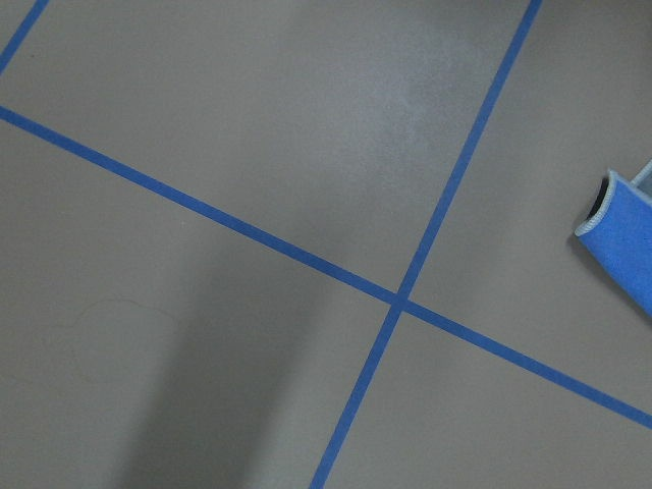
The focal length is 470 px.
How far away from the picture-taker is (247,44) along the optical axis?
1.374ft

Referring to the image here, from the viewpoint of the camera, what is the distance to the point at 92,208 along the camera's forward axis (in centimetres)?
39.1

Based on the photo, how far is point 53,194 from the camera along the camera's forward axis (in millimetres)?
391

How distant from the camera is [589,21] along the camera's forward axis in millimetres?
437

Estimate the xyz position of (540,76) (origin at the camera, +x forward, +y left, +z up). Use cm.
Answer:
(42.6, -19.3, 15.1)

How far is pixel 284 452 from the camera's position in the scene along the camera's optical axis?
368 millimetres

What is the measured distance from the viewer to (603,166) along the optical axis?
41.6 centimetres

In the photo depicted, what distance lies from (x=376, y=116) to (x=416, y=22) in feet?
0.323

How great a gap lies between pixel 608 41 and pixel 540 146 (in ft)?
0.414

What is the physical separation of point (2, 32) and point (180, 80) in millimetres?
164

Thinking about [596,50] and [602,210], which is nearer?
[602,210]

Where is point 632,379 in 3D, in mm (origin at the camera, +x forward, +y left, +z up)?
(389, -253, -113)

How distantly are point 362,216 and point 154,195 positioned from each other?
17.5cm

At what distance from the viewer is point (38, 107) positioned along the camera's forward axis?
1.320 ft

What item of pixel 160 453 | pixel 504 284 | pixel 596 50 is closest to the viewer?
pixel 160 453

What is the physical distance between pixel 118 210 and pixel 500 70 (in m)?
0.356

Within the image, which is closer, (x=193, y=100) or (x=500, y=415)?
(x=500, y=415)

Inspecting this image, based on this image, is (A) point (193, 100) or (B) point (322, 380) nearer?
(B) point (322, 380)

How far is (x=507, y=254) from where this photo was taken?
40.0 cm

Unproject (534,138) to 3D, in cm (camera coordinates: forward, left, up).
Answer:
(41.7, -18.3, 9.3)

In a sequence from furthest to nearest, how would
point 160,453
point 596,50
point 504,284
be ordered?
point 596,50 → point 504,284 → point 160,453

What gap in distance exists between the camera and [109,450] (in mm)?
363

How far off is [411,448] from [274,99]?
31.2 centimetres
